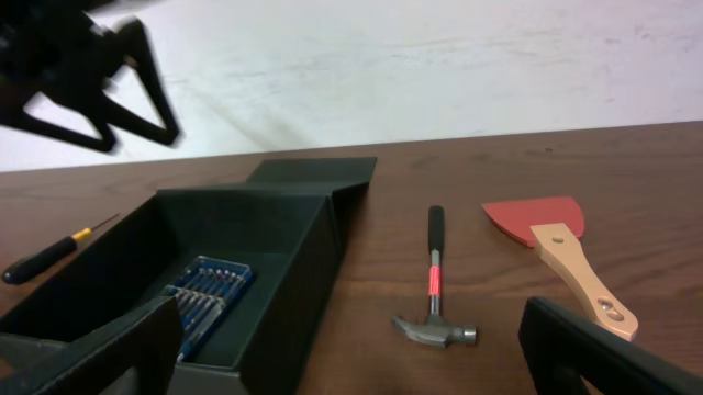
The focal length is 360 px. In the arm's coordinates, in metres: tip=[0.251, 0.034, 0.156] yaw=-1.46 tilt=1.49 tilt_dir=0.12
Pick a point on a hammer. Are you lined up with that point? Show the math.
Hammer: at (437, 334)
Going straight down, the gripper lands: below the picture
Gap right in the picture ≈ 0.042 m
Gap up in the picture ≈ 0.117 m
Picture right, in the arm's axes = (cos(yaw), sin(yaw)) = (cos(-1.46), sin(-1.46)) = (0.111, -0.994)
Picture up, in the arm's axes = (-sin(yaw), cos(yaw)) = (0.994, 0.111)
Move = gap right × picture right + gap up × picture up = 0.042 × (0.111, -0.994) + 0.117 × (0.994, 0.111) = (0.121, -0.029) m
Target = tip + move = (0.251, 0.034) + (0.121, -0.029) = (0.372, 0.005) m
Length of the move = √(0.121² + (-0.029)²) = 0.124 m
Lined up (within 0.02 m)? 0.124 ≥ 0.02, so no
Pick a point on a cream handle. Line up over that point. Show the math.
Cream handle: at (560, 251)
Going straight down, the gripper lands: below the picture
Gap right in the picture ≈ 0.167 m
Gap up in the picture ≈ 0.186 m
Picture right, in the arm's axes = (cos(yaw), sin(yaw)) = (cos(-1.46), sin(-1.46)) = (0.111, -0.994)
Picture up, in the arm's axes = (-sin(yaw), cos(yaw)) = (0.994, 0.111)
Move = gap right × picture right + gap up × picture up = 0.167 × (0.111, -0.994) + 0.186 × (0.994, 0.111) = (0.203, -0.145) m
Target = tip + move = (0.251, 0.034) + (0.203, -0.145) = (0.454, -0.111) m
Length of the move = √(0.203² + (-0.145)²) = 0.249 m
Lined up already (within 0.02 m)? 0.249 ≥ 0.02, so no
